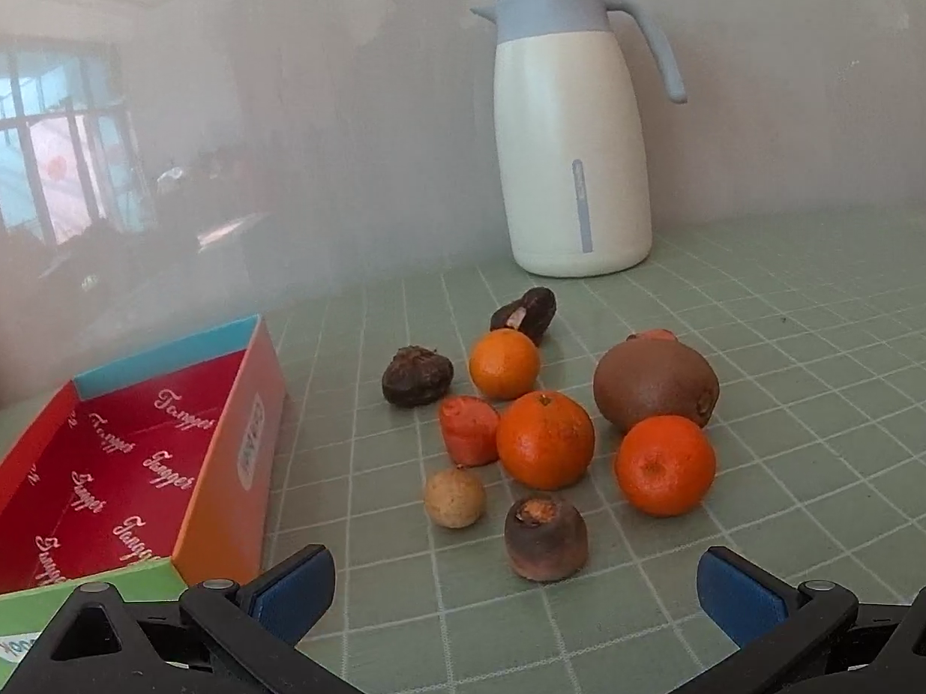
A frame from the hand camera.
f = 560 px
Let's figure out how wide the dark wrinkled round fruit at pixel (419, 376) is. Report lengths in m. Around 0.037 m across.
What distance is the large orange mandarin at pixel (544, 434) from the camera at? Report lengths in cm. I'd say 21.7 cm.
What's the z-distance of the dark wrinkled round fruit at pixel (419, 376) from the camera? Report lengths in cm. Roughly 29.8 cm from the viewpoint.
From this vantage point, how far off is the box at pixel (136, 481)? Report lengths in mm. I'd estimate 278 mm.
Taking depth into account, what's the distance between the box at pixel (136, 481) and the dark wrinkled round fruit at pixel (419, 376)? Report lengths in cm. Best guess: 18.6 cm.
